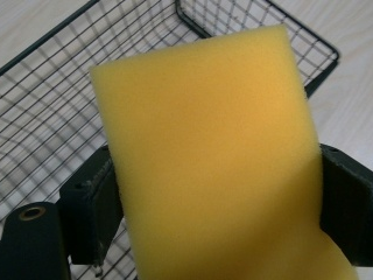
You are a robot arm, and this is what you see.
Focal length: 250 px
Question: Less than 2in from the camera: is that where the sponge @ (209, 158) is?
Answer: Nope

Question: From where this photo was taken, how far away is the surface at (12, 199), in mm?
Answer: 209mm

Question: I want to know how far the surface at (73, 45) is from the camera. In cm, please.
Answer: 24.6cm

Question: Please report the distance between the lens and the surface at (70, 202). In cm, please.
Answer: 6.6cm

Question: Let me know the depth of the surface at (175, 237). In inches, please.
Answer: 3.0in

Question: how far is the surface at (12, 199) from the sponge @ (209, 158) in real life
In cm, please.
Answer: 20.4cm

